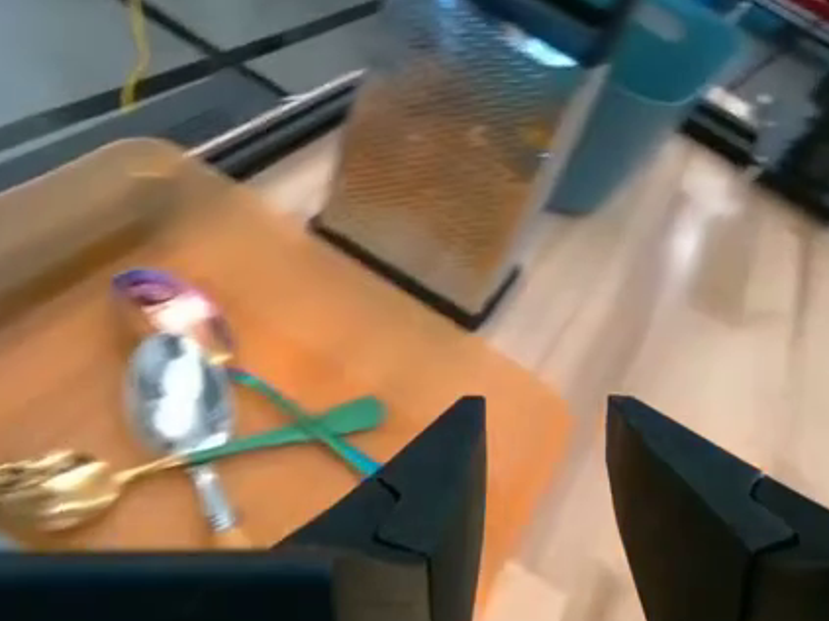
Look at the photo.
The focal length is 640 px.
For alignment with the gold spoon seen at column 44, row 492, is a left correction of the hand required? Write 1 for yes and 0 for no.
1
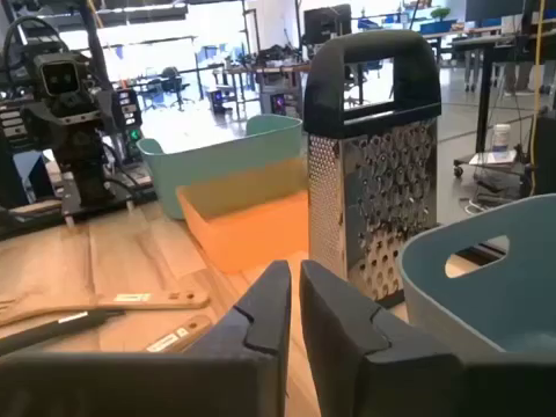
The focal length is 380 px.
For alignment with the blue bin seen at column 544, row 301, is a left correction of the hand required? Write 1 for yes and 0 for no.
0
